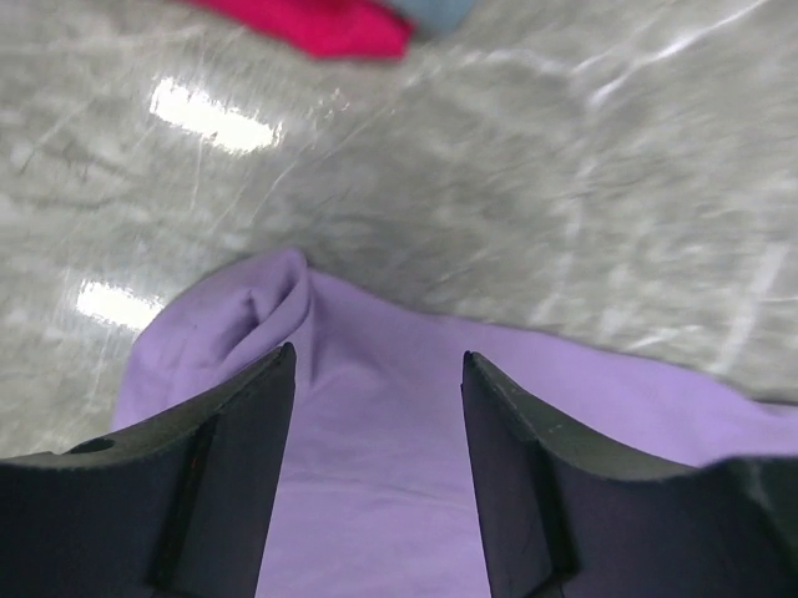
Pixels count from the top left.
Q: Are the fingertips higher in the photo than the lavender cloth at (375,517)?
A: Yes
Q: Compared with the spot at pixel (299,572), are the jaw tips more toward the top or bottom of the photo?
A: Top
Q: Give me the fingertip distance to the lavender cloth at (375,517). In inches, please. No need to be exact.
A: About 6 in
